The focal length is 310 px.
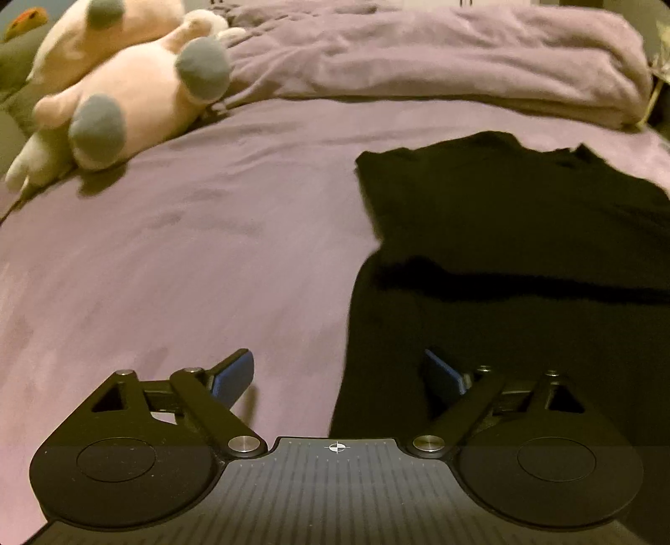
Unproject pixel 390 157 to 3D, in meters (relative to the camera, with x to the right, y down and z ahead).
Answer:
(0.053, -0.119, 0.291)

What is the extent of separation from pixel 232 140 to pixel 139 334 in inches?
11.68

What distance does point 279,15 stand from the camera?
0.586m

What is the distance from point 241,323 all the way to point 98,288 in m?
0.160

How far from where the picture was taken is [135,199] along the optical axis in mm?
316

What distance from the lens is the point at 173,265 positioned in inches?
9.31

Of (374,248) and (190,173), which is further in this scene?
(190,173)

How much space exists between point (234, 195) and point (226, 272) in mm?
102

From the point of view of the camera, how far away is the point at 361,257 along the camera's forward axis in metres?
0.226

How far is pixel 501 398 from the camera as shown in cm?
8.2

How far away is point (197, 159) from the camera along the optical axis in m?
0.357

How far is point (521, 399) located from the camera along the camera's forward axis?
0.080 metres

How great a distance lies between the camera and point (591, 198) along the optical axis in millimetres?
235

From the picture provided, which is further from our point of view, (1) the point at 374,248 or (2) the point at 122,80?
(2) the point at 122,80

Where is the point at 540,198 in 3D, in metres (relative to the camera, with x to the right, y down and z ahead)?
(0.186, -0.073, 0.236)

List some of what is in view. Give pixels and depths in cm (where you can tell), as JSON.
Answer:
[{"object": "black shirt", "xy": [515, 235]}, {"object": "bunched duvet", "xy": [440, 63], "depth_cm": 41.4}]

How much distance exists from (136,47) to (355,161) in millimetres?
469

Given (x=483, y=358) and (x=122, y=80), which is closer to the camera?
(x=483, y=358)
